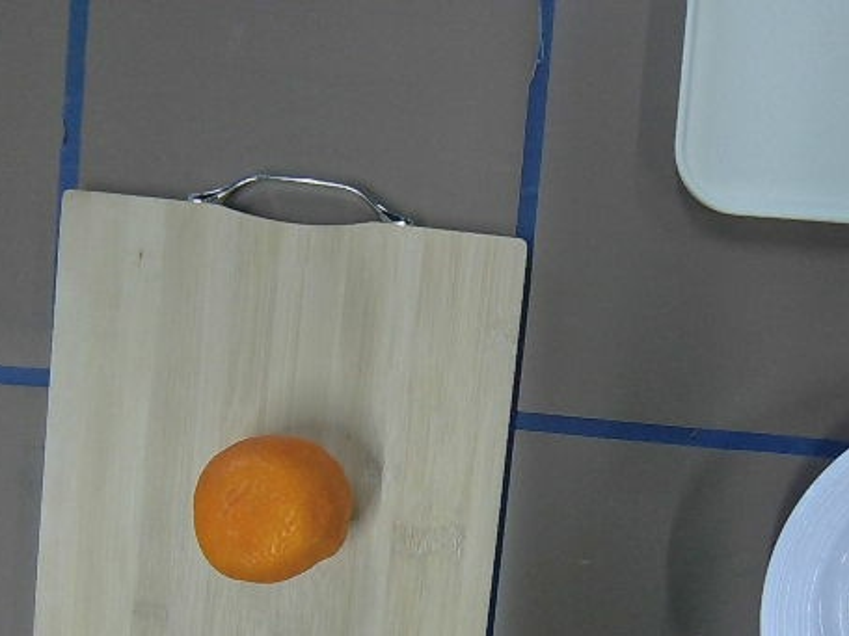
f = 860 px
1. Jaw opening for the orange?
about 3.0 inches
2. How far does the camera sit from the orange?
about 16.0 inches
